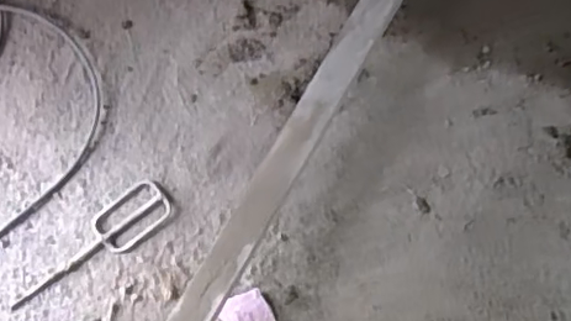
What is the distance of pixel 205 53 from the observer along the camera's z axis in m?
1.04

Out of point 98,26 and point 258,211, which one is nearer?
point 258,211

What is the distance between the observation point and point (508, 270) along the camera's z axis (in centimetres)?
97.2

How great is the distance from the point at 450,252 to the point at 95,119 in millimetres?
511

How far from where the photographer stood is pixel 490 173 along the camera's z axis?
997mm

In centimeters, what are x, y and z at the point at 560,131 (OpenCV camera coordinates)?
(37.5, -4.0, 100.9)

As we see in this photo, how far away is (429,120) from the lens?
3.349ft

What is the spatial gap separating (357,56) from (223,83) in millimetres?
189

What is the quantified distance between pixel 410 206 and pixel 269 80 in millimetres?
259

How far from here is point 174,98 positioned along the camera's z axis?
1.03 meters

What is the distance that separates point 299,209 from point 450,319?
24.4 cm

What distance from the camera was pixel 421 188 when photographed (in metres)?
1.00

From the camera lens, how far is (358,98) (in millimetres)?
1026

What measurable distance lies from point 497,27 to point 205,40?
40.6cm

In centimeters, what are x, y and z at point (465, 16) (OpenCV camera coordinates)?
(25.0, -19.9, 103.4)

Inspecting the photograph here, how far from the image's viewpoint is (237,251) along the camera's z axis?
91.1cm

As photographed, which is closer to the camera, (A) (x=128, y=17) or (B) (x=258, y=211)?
(B) (x=258, y=211)

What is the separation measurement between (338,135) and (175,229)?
0.25m

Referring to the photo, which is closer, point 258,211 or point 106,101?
point 258,211

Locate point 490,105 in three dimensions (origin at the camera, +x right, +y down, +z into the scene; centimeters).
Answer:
(28.2, -7.5, 102.1)

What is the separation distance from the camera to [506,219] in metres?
0.99
